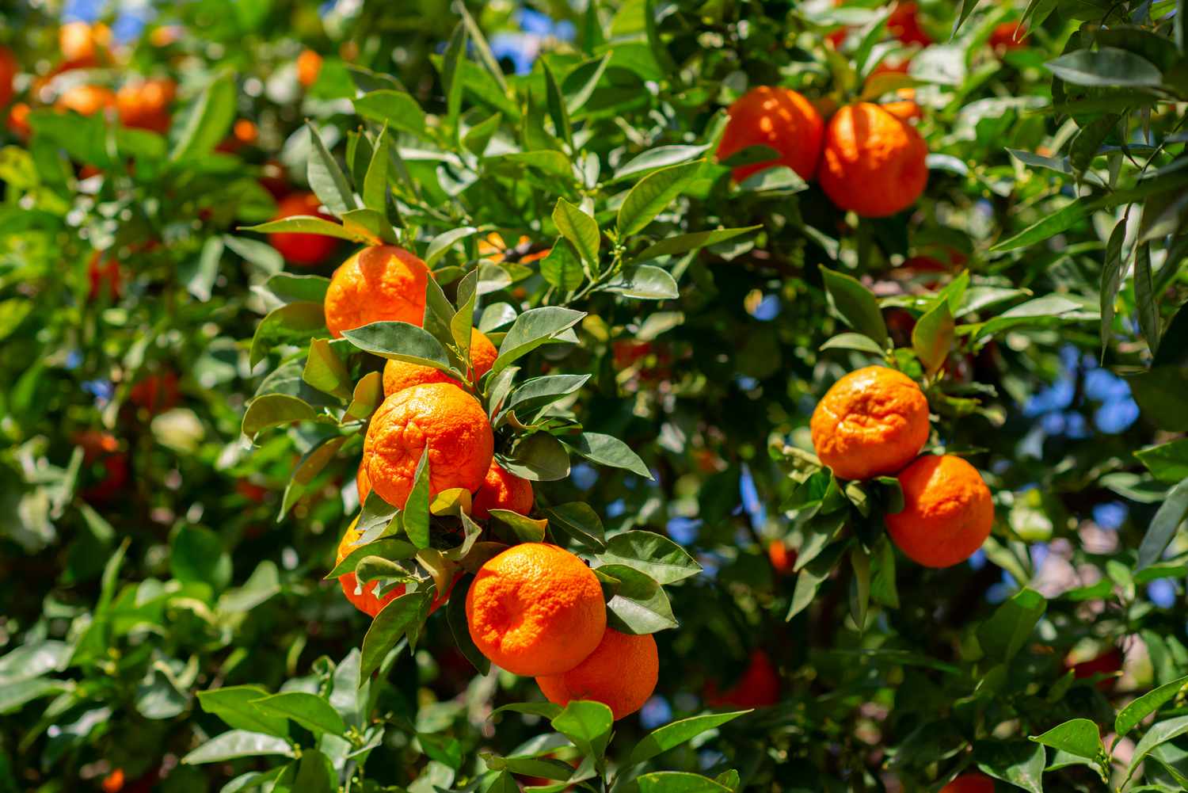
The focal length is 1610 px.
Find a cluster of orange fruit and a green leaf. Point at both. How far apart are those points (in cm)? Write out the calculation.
Cluster of orange fruit: pixel (834, 150), depth ≈ 97.9 cm
Green leaf: pixel (691, 242), depth ≈ 86.4 cm
Offset in the image plane ≈ 11.6 cm
Depth offset = 97.9 - 86.4 = 11.5 cm
Distance = √(offset in the image plane² + depth offset²) = √(11.6² + 11.5²) = 16.3 cm
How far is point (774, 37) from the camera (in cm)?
103.5
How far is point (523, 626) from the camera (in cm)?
73.0
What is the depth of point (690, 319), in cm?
104.4
